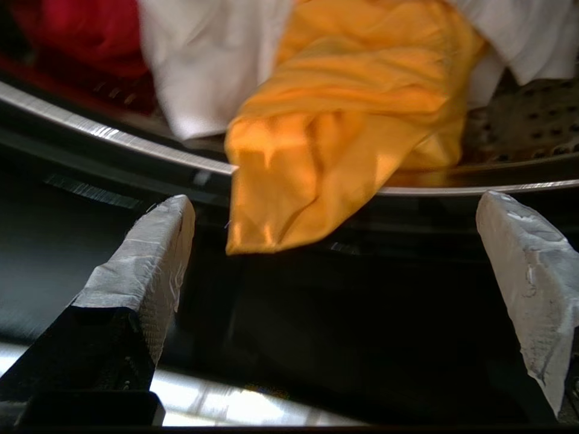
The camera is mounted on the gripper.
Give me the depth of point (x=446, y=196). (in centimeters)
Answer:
Point (x=446, y=196) sits about 15.5 cm away.
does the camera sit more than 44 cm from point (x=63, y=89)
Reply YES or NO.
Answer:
NO
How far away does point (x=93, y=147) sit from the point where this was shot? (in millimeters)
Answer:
177 mm.
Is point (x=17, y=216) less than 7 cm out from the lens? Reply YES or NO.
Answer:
NO
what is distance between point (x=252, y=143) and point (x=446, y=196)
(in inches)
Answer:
approx 3.3 in
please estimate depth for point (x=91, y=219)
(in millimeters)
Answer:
Point (x=91, y=219) sits about 168 mm away.
